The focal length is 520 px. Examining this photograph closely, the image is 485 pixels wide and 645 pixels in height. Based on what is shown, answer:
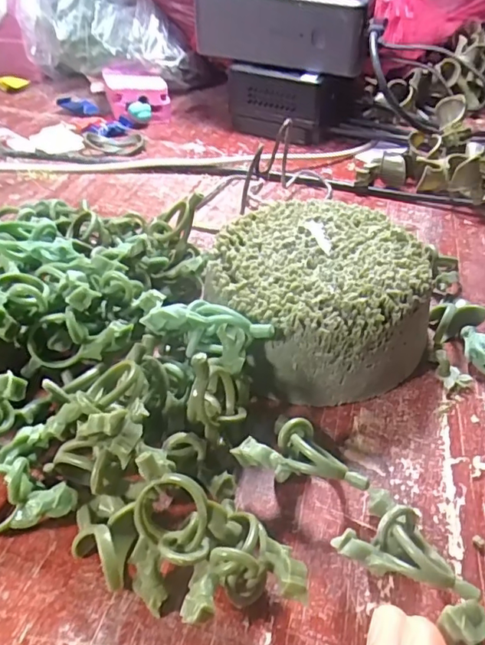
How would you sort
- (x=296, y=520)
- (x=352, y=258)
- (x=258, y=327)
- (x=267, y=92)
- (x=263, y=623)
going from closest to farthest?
(x=263, y=623) → (x=296, y=520) → (x=258, y=327) → (x=352, y=258) → (x=267, y=92)

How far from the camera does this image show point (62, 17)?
475 mm

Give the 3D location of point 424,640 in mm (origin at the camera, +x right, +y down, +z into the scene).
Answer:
(39, 68, 103)

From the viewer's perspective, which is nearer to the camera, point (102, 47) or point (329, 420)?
point (329, 420)

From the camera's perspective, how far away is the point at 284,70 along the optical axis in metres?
0.406

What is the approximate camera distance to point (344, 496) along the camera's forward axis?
0.191 m

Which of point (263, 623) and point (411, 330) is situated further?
point (411, 330)

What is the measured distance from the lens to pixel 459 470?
0.653 feet

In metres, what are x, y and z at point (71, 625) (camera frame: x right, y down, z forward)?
(-0.053, 0.095, 0.161)

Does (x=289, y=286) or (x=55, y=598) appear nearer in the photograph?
(x=55, y=598)

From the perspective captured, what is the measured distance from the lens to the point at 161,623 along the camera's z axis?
0.160 meters

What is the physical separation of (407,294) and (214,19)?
30.1cm

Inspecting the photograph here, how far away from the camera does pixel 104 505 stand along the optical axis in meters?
0.183

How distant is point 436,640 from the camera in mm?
103

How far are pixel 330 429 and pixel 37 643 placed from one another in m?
0.127

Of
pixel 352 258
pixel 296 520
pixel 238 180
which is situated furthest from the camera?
pixel 238 180

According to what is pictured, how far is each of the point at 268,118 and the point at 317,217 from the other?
20.7 centimetres

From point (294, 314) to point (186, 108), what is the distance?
340 millimetres

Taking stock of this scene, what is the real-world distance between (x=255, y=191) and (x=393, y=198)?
0.097 metres

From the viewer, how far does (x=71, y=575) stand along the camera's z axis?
0.568 feet

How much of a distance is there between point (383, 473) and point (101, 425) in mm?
109

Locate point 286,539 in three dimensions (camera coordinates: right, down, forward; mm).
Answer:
(16, 78, 180)

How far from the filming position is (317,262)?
23.0cm
